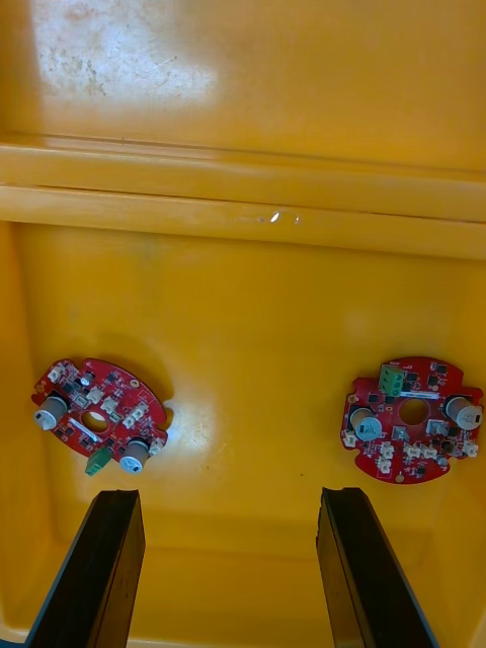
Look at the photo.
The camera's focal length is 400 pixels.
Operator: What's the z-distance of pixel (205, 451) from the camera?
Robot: I'd estimate 286 mm.
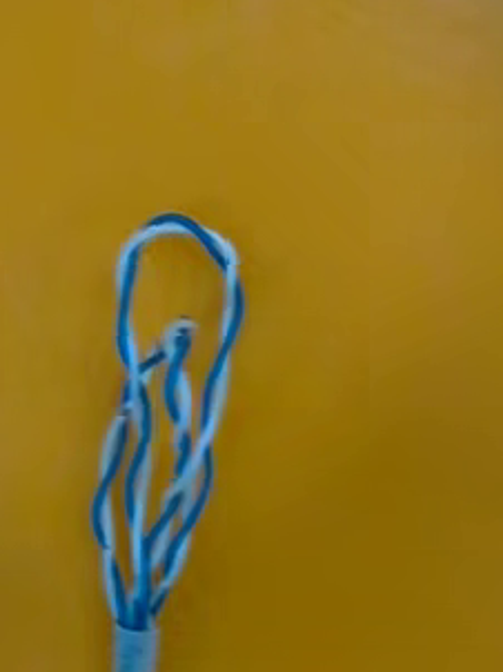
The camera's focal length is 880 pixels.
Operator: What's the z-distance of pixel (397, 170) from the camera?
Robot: I'd estimate 123 mm.
